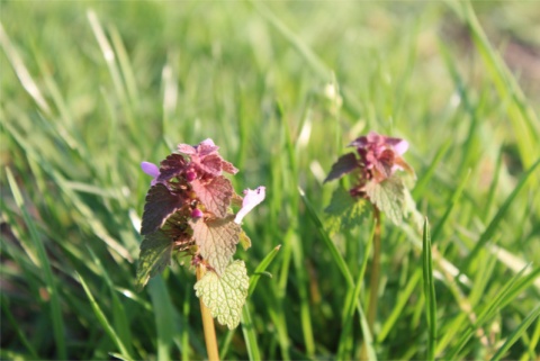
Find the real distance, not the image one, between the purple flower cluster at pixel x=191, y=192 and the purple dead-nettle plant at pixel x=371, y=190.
approximately 60 mm
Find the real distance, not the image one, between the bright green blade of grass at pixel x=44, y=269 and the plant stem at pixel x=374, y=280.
approximately 108 mm
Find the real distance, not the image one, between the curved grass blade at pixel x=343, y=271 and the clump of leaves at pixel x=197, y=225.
approximately 65 mm
